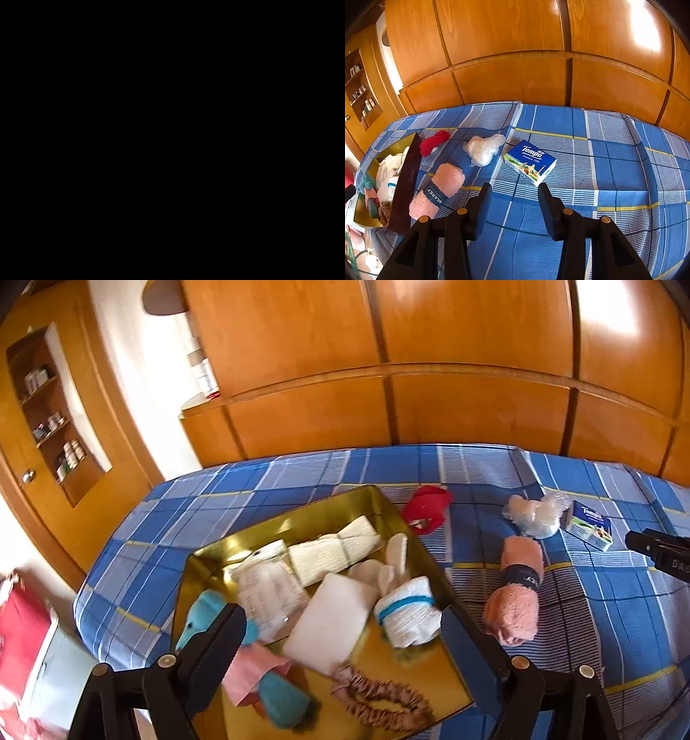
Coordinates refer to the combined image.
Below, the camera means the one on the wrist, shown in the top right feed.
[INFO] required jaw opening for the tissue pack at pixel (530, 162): 52 millimeters.
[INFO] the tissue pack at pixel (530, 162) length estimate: 74 millimeters.
